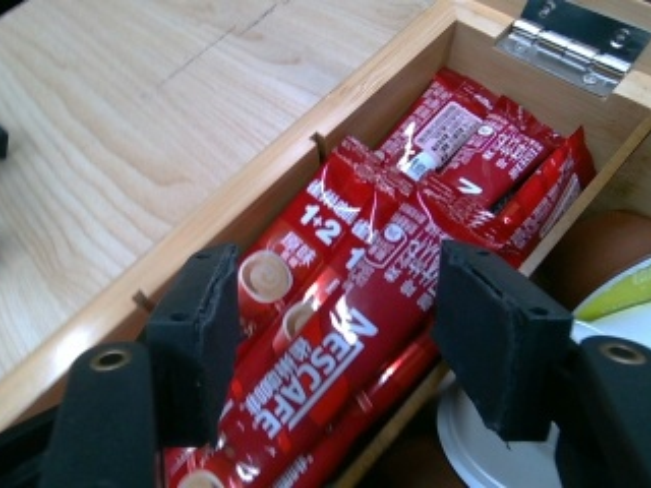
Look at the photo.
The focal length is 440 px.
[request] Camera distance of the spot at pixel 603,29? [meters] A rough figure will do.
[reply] about 0.14 meters
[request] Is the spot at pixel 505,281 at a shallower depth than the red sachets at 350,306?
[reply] yes
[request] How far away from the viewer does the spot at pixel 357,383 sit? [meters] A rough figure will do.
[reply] about 0.11 meters
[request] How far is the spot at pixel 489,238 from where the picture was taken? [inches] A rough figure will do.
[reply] about 4 inches
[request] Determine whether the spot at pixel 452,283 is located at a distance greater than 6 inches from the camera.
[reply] no
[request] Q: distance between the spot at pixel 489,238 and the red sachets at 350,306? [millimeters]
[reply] about 37 millimeters
